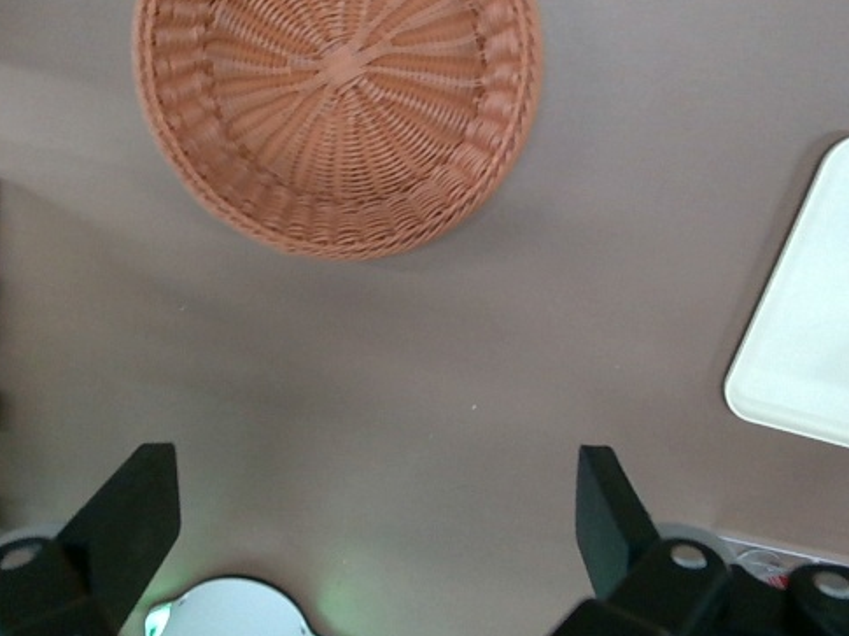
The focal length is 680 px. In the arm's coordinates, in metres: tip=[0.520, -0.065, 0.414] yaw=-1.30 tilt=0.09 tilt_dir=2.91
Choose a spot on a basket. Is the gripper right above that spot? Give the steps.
Basket: at (338, 51)
Spot straight below the gripper: (435, 185)
Gap right in the image ≈ -0.074 m
Gap up in the image ≈ 0.104 m
Image right, in the arm's axes = (cos(yaw), sin(yaw)) = (cos(-1.30), sin(-1.30)) = (0.267, -0.964)
Image up, in the arm's axes = (-sin(yaw), cos(yaw)) = (0.964, 0.267)
Move = gap right * image right + gap up * image up = -0.074 * (0.267, -0.964) + 0.104 * (0.964, 0.267) = (0.080, 0.099) m
New position = tip + move = (0.520, -0.065) + (0.080, 0.099) = (0.600, 0.034) m
Distance to move = sqrt(0.080^2 + 0.099^2) = 0.127 m
Lined up (within 0.02 m)? 0.127 >= 0.02, so no
